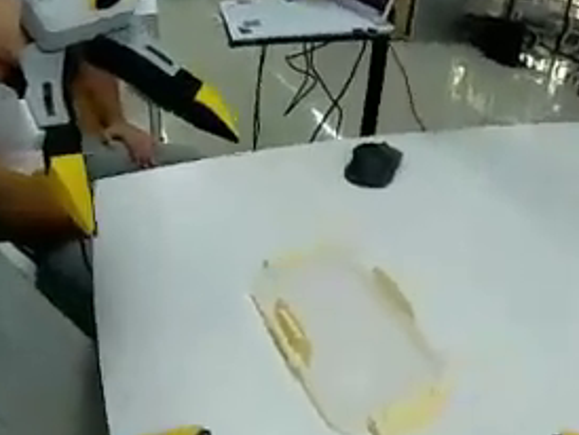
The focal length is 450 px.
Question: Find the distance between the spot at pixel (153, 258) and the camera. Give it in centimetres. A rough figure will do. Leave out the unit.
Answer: 42

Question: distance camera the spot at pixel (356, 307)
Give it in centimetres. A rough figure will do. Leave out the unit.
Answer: 38

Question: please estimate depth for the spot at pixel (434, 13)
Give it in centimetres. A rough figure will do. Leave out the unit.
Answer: 441

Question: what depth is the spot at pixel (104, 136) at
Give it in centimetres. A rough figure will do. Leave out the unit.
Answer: 100

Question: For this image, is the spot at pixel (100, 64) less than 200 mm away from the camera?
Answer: No.

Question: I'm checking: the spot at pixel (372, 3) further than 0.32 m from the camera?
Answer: Yes.

